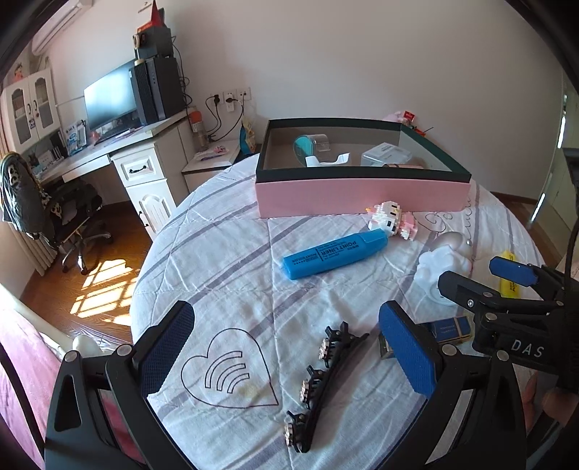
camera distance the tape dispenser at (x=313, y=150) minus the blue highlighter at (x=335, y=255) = 0.104 meters.
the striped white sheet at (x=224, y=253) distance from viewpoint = 0.213 meters.
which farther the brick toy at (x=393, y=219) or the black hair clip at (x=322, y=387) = The brick toy.
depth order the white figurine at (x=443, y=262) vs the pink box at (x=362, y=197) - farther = The pink box.
